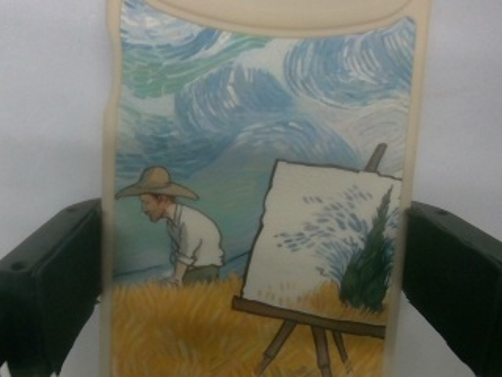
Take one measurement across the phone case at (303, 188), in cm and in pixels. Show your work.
Actual size ≈ 7.3 cm
Edge pixels: (106, 186), (410, 190)
Apparent size = √((410 − 106)² + (190 − 186)²) = 304 px
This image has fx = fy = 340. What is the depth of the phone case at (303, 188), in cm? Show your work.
Depth = focal length × actual size ÷ apparent size = 340 × 7.3 ÷ 304 = 8.2 cm
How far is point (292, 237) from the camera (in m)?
0.076
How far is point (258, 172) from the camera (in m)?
0.076
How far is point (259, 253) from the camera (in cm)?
7.6
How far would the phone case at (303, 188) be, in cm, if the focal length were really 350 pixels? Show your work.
Depth = focal length × actual size ÷ apparent size = 350 × 7.3 ÷ 304 = 8.4 cm
